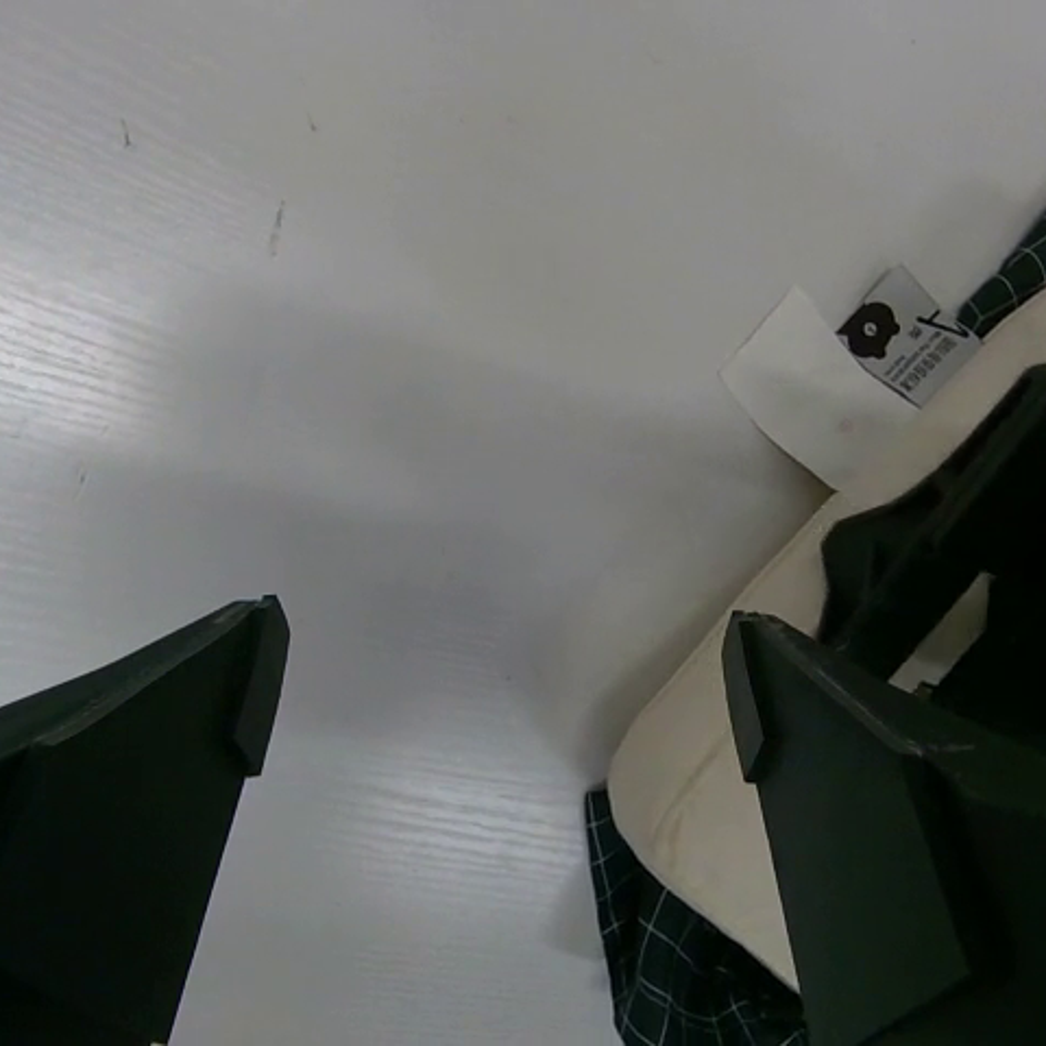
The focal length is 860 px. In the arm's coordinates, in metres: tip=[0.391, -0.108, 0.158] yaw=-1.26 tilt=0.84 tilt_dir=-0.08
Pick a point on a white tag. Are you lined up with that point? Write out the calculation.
White tag: at (792, 380)
Spot straight below the gripper: (343, 529)
Gap right in the image ≈ 0.174 m
Gap up in the image ≈ 0.053 m
Image right, in the arm's axes = (cos(yaw), sin(yaw)) = (cos(-1.26), sin(-1.26)) = (0.306, -0.952)
Image up, in the arm's axes = (-sin(yaw), cos(yaw)) = (0.952, 0.306)
Move = gap right · image right + gap up · image up = 0.174 · (0.306, -0.952) + 0.053 · (0.952, 0.306) = (0.104, -0.149) m
Goal = tip + move = (0.391, -0.108) + (0.104, -0.149) = (0.495, -0.257) m
Distance to move = √(0.104² + (-0.149)²) = 0.182 m
Lined up (within 0.02 m)? 0.182 ≥ 0.02, so no
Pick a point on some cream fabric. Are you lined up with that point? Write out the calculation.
Cream fabric: at (687, 811)
Spot straight below the gripper: (343, 529)
Gap right in the image ≈ 0.098 m
Gap up in the image ≈ -0.088 m
Image right, in the arm's axes = (cos(yaw), sin(yaw)) = (cos(-1.26), sin(-1.26)) = (0.306, -0.952)
Image up, in the arm's axes = (-sin(yaw), cos(yaw)) = (0.952, 0.306)
Move = gap right · image right + gap up · image up = 0.098 · (0.306, -0.952) + (-0.088) · (0.952, 0.306) = (-0.054, -0.120) m
Goal = tip + move = (0.391, -0.108) + (-0.054, -0.120) = (0.337, -0.228) m
Distance to move = √((-0.054)² + (-0.120)²) = 0.132 m
Lined up (within 0.02 m)? 0.132 ≥ 0.02, so no
